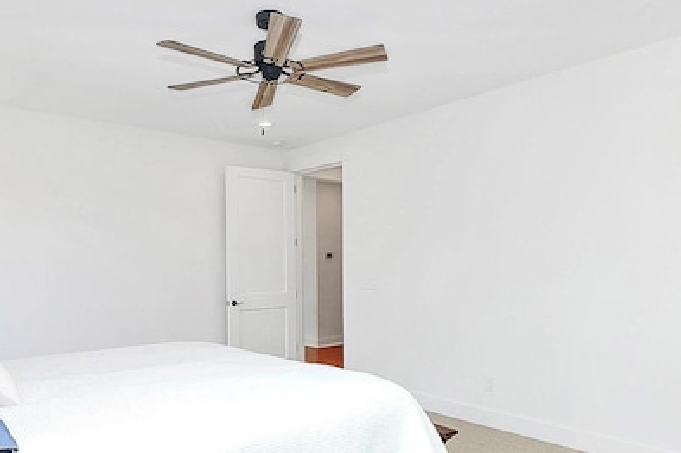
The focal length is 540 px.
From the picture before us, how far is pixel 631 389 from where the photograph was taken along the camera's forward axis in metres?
3.18

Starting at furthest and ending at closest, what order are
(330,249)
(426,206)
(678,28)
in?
1. (330,249)
2. (426,206)
3. (678,28)

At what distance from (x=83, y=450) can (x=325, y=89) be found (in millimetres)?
2193

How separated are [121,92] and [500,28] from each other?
255 cm

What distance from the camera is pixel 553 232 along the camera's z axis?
11.8ft

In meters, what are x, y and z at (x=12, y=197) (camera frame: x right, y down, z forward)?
(-2.54, -0.21, 4.09)

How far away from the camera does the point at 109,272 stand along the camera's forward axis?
4514 mm

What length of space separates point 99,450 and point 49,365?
138 centimetres

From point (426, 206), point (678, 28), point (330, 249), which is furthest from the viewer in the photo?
point (330, 249)

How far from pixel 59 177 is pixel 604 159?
4007 mm

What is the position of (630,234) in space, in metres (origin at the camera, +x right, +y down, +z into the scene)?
(1.72, 0.06, 3.26)

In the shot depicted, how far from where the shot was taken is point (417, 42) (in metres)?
3.07

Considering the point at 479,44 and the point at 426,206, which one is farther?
the point at 426,206

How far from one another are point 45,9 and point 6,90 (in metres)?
1.49

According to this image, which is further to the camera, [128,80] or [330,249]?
[330,249]

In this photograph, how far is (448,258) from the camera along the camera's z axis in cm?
422

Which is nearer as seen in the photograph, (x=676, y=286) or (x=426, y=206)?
(x=676, y=286)

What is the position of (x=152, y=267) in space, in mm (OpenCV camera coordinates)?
(-1700, 377, 4770)

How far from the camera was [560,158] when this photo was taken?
11.8 feet

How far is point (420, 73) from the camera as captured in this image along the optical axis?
11.7 ft

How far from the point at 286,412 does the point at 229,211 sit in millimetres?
3584

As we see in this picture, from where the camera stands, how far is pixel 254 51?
2.79 metres

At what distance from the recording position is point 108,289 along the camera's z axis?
449 cm
